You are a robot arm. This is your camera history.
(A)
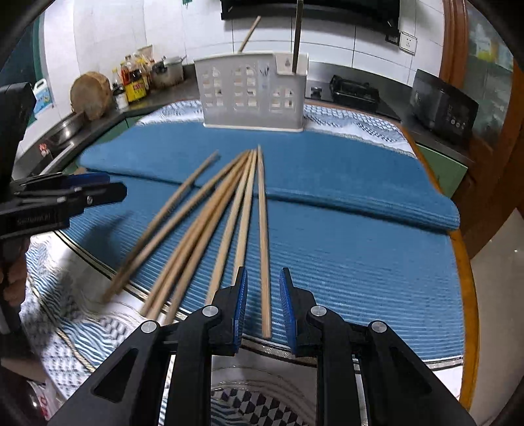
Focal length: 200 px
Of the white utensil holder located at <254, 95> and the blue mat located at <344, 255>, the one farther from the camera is the white utensil holder.
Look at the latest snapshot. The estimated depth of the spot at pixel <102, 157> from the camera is 11.8in.
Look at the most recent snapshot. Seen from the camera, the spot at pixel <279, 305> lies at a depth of 5.8in.
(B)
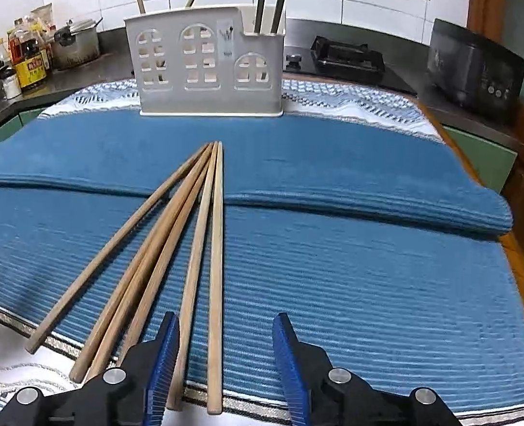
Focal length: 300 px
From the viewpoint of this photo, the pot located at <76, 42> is 33.3in away.
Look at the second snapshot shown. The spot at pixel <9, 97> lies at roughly 28.0in from the camera.
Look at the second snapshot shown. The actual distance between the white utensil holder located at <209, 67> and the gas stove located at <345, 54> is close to 24.4in.
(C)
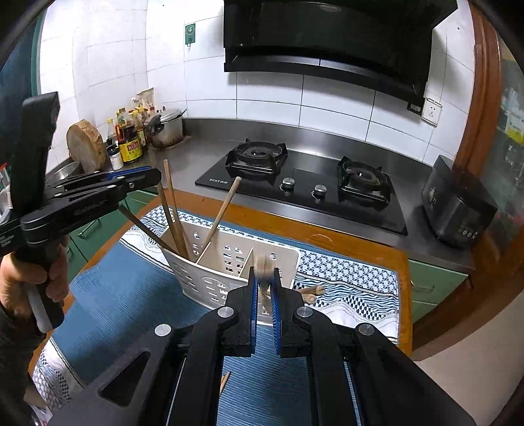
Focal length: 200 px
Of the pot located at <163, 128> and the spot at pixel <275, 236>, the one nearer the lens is the spot at pixel <275, 236>.
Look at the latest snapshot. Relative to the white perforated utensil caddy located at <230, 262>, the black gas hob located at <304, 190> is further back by 13.8in.
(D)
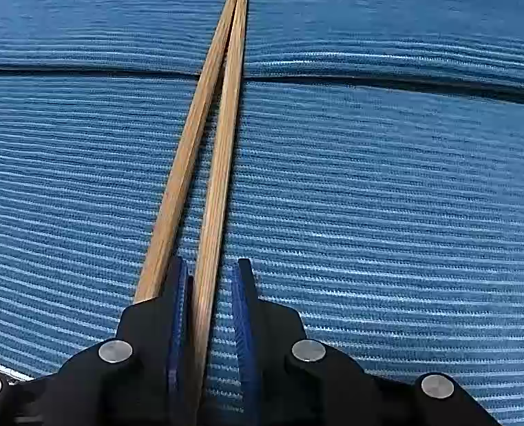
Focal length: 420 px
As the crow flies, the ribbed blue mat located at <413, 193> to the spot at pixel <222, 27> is 4.5in.
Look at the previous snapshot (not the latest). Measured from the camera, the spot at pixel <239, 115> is 36.7in away.
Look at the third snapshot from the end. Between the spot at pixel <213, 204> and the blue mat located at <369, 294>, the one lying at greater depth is the spot at pixel <213, 204>.
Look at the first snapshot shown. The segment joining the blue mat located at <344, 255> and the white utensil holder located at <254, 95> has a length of 10.9in.
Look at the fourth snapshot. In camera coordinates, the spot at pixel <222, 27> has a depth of 7.2in.
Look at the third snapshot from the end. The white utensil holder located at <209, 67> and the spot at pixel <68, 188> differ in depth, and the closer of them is the spot at pixel <68, 188>.
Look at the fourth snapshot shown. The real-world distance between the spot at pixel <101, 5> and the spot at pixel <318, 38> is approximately 4.9in.
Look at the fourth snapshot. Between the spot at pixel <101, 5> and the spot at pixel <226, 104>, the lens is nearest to the spot at pixel <226, 104>.
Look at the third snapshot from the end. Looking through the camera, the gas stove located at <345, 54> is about 30.2in away.
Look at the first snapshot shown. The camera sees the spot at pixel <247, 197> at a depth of 8.3in.
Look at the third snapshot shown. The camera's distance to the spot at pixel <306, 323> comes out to 2.8in.
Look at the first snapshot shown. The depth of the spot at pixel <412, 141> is 14.1in.
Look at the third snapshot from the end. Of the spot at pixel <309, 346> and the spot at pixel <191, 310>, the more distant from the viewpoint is the spot at pixel <191, 310>.
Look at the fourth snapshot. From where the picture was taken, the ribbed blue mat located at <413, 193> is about 5.9in away.
